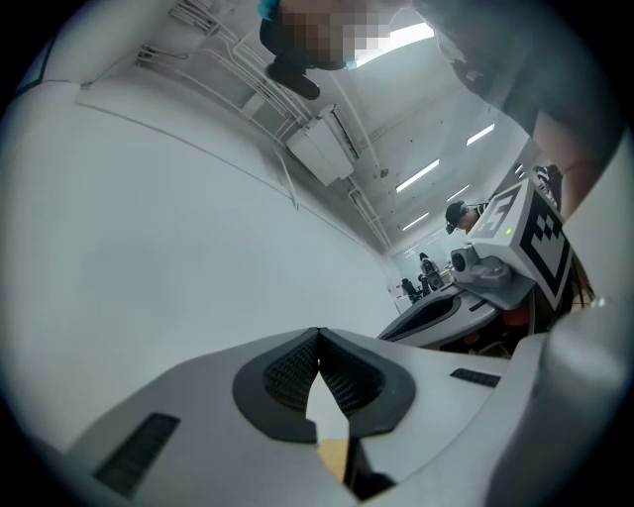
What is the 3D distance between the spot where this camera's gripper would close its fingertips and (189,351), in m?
0.376

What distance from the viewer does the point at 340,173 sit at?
2005mm

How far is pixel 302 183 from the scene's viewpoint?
1.907 meters

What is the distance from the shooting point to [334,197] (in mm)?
3097

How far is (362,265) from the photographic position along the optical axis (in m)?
2.019

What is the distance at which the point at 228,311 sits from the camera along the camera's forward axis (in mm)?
388

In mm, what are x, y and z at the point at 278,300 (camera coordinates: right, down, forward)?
(-148, 184, 571)

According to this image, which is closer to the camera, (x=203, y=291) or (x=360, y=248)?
(x=203, y=291)

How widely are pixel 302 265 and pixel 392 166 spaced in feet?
11.591

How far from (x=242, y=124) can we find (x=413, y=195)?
5.267m

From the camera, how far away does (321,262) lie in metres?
1.060

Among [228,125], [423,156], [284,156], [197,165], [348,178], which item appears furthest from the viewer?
[423,156]

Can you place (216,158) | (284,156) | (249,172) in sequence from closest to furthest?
1. (216,158)
2. (249,172)
3. (284,156)

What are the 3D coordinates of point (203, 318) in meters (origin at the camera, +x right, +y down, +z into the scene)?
(-0.296, 0.168, 0.322)

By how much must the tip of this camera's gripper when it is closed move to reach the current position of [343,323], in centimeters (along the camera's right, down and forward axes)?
(15.6, 36.5, 74.2)

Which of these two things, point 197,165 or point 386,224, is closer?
point 197,165

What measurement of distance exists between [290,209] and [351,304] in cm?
86.8

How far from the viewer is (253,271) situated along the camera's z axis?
21.48 inches

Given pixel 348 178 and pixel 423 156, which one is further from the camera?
pixel 423 156

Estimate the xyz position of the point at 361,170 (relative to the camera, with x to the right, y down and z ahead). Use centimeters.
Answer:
(97.0, -181.2, 291.6)

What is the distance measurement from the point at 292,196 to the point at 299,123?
3.443ft

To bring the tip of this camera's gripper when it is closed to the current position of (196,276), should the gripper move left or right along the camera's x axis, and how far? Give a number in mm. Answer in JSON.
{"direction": "left", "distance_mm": 351}

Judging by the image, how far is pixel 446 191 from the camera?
463.3cm

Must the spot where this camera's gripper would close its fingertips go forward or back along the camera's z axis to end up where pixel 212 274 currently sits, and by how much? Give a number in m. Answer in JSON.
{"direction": "forward", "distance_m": 0.297}

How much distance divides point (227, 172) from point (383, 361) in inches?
38.96

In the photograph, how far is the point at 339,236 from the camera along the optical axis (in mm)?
1870

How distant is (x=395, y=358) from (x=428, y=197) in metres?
6.719
